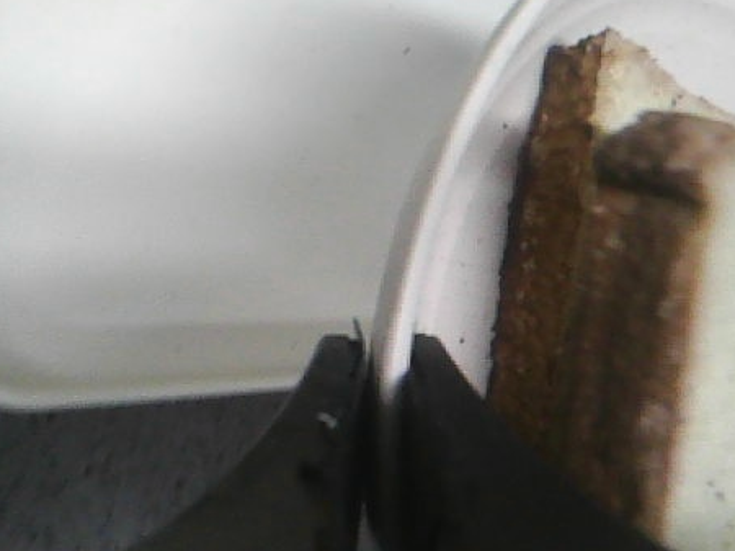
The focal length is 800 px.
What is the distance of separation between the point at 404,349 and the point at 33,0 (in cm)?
17.4

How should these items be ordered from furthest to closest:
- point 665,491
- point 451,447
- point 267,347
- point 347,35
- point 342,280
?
point 347,35
point 342,280
point 267,347
point 665,491
point 451,447

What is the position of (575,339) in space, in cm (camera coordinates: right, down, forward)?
(3.6, 1.1, 14.0)

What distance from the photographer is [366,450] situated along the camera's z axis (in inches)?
4.46

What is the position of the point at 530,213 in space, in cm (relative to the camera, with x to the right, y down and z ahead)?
(3.1, -1.2, 15.3)

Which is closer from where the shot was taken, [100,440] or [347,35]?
[100,440]

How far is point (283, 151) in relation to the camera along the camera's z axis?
0.263m

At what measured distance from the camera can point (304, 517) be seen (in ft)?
0.244

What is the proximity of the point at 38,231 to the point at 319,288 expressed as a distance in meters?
0.086

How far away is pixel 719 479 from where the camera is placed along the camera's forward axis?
130 millimetres

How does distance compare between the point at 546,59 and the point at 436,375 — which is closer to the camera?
the point at 436,375

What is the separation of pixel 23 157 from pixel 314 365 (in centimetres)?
14.1

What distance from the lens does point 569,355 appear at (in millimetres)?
141

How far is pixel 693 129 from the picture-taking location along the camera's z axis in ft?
0.438

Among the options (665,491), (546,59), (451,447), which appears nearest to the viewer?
(451,447)

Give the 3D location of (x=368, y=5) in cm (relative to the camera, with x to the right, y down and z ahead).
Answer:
(0.0, -10.2, 29.7)

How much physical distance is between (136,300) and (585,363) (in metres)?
0.134

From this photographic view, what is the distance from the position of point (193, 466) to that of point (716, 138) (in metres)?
0.162

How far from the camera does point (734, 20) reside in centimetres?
18.3

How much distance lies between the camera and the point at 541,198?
151mm

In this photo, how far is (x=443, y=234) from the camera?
0.482ft

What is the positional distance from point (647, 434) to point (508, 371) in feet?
0.100
